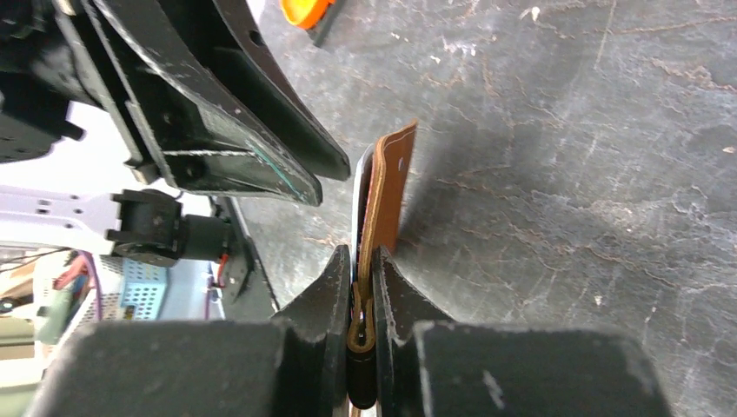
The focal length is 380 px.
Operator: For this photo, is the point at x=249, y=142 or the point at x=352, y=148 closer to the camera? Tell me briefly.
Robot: The point at x=249, y=142 is the nearer one.
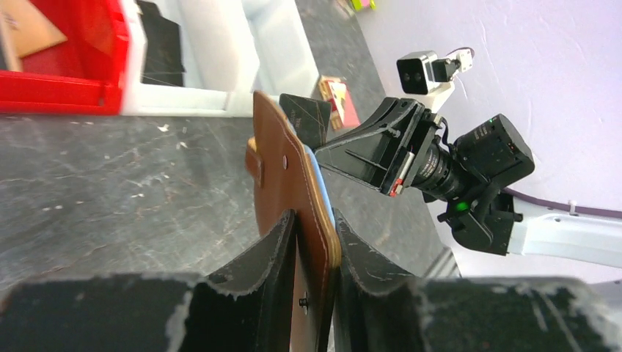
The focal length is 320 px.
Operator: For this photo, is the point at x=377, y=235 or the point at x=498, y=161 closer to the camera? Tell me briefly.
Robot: The point at x=498, y=161 is the nearer one.
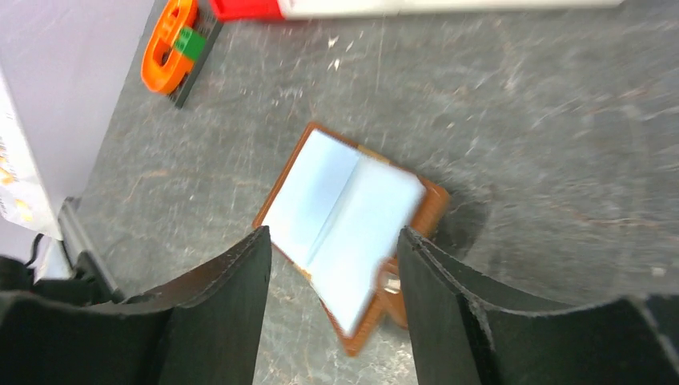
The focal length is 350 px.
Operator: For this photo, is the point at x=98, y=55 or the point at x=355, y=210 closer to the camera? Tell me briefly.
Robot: The point at x=355, y=210 is the nearer one.
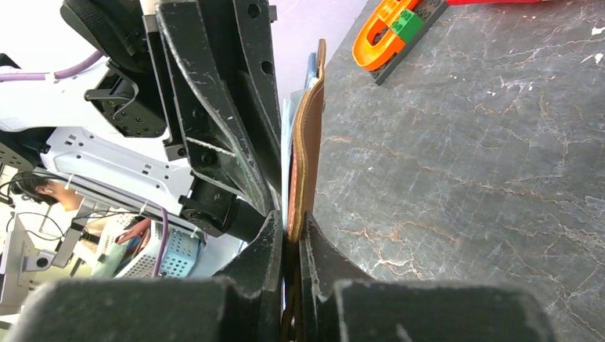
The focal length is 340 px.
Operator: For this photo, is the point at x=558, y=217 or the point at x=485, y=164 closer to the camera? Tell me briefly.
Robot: The point at x=558, y=217 is the nearer one.
